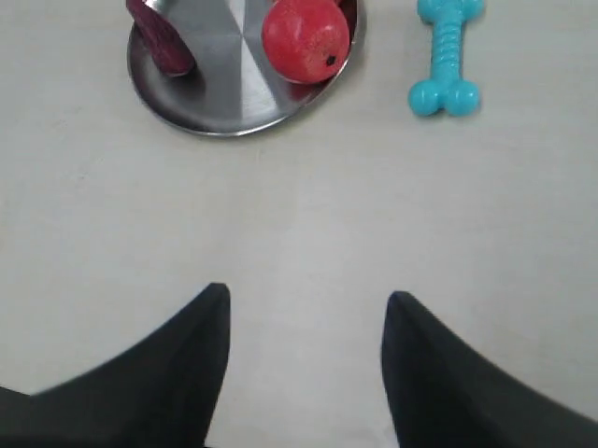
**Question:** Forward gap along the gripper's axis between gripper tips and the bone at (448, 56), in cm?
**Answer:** 33.4 centimeters

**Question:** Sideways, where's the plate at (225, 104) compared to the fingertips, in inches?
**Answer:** left 2.9 inches

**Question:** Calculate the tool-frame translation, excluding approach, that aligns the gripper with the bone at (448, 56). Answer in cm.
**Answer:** right 13.7 centimeters, up 5.4 centimeters

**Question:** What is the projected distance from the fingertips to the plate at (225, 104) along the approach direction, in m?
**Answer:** 0.386 meters

